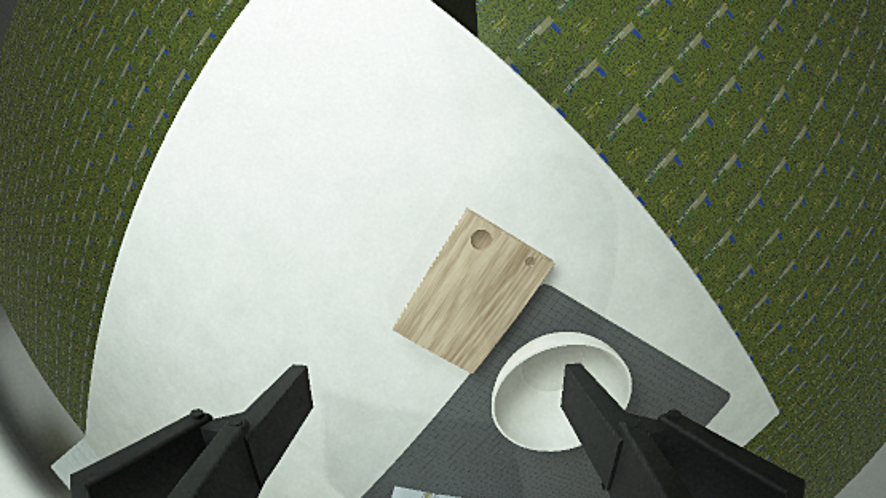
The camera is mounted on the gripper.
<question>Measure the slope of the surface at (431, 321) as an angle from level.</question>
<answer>Approx. 0°.</answer>
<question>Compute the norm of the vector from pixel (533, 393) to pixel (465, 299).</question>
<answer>Approx. 15 centimetres.</answer>
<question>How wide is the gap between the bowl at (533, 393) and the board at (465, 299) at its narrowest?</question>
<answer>Approx. 2 centimetres.</answer>
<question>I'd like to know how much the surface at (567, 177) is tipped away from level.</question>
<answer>Approx. 0°.</answer>
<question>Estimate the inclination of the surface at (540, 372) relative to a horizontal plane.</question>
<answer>Approx. 0°.</answer>
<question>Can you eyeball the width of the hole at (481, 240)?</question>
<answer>Approx. 2 centimetres.</answer>
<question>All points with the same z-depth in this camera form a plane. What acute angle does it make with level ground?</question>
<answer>Approx. 17°.</answer>
